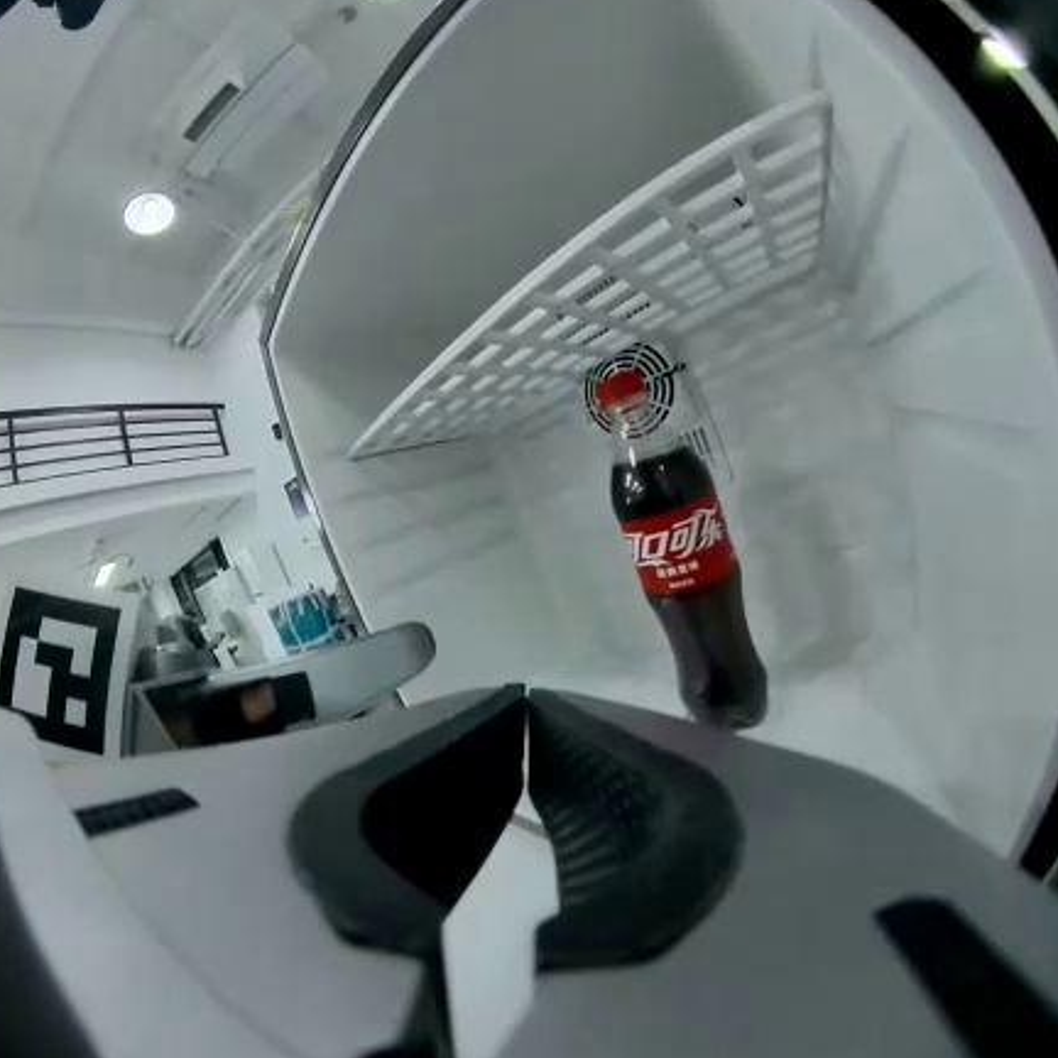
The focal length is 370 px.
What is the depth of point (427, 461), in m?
0.348
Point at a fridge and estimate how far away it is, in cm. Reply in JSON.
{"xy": [584, 202], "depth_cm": 21.6}
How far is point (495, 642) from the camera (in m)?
0.359
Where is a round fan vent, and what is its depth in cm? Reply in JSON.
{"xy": [642, 358], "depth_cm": 28.2}
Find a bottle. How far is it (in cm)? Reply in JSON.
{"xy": [664, 495], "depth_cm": 19.7}
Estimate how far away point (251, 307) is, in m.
3.458
